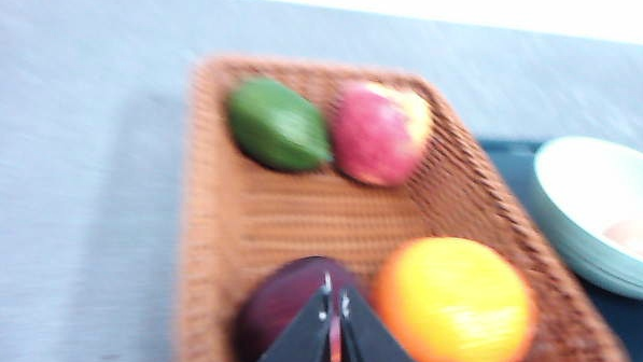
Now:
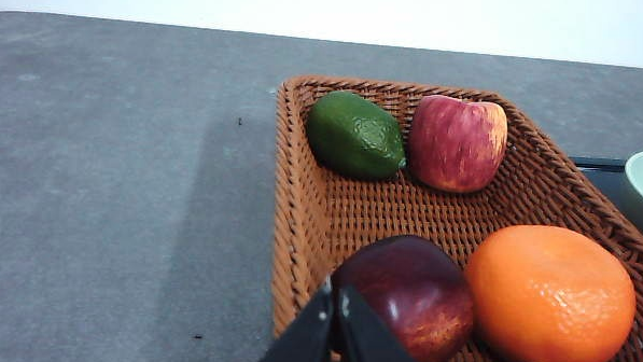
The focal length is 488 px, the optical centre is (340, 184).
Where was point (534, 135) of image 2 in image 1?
[455, 128]
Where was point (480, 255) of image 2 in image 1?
[389, 273]
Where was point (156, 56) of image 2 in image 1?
[64, 16]
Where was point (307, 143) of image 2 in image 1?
[226, 136]
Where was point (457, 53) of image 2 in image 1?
[393, 14]
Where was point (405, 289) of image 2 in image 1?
hidden
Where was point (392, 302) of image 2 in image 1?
hidden
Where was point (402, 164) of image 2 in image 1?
[325, 157]
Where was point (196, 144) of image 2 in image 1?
[108, 129]
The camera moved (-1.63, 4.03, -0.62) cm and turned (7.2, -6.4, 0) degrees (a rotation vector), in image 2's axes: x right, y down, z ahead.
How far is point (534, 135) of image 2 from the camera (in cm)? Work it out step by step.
In image 1: (455, 128)
Lens distortion: small
With the camera's turn undone = (455, 128) rotated by (-7.2, 6.4, 0) degrees = (513, 189)
Shift in y = 189 - 135 = 54 px
Pixels from centre = 189 - 184 = 5 px
Depth = (focal length × move down - pixels from centre × move ahead) / shift = (488 × 4.03 - 5 × (-0.62)) / 54 = (1966.64 - (-3.1)) / 54 = 1969.74 / 54 = 36.5 cm
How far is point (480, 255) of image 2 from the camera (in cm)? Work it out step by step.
In image 1: (389, 273)
Lens distortion: small
With the camera's turn undone = (389, 273) rotated by (-7.2, 6.4, 0) degrees = (447, 341)
Shift in y = 341 - 255 = 86 px
Pixels from centre = 341 - 184 = 157 px
Depth = (focal length × move down - pixels from centre × move ahead) / shift = (488 × 4.03 - 157 × (-0.62)) / 86 = (1966.64 - (-97.34)) / 86 = 2063.98 / 86 = 24.0 cm
